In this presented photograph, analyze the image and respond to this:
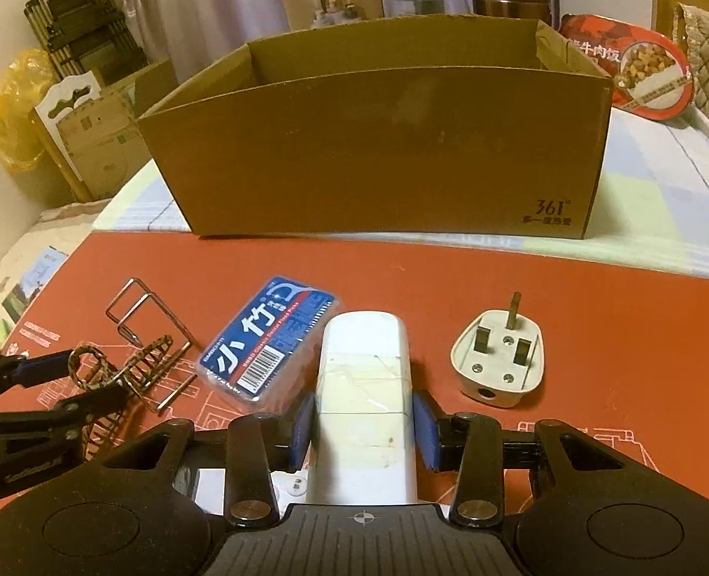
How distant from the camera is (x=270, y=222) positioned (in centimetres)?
31.0

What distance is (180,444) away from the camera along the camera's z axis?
7.5 centimetres

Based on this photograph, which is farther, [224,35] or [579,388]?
[224,35]

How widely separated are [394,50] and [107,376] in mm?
403

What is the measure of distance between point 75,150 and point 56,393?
1.199m

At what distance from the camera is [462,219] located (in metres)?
0.268

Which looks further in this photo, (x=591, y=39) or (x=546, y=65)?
(x=591, y=39)

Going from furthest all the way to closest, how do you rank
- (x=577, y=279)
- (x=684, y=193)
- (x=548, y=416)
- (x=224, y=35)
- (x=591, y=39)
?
(x=224, y=35) > (x=591, y=39) > (x=684, y=193) > (x=577, y=279) > (x=548, y=416)

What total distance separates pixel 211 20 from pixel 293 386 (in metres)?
1.700

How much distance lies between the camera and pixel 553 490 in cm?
5.6

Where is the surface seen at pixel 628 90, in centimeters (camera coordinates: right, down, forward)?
(36.7, -27.5, 37.5)

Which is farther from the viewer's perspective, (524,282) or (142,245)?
(142,245)

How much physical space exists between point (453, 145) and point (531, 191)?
62 mm

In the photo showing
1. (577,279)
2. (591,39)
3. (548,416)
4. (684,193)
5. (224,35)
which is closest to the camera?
(548,416)

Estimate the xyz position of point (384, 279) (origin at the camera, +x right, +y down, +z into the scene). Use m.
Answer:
(0.021, -0.006, 0.264)

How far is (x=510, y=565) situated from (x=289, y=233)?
29.7cm

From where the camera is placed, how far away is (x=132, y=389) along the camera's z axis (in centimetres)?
22.6

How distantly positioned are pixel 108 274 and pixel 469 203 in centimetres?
34.4

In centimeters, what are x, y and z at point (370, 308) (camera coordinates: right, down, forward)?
(1.0, 1.3, 25.0)

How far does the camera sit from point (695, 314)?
0.190 meters

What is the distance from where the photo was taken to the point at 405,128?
221mm

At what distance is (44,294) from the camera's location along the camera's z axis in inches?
13.60

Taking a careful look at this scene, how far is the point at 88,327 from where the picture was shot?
0.289 meters
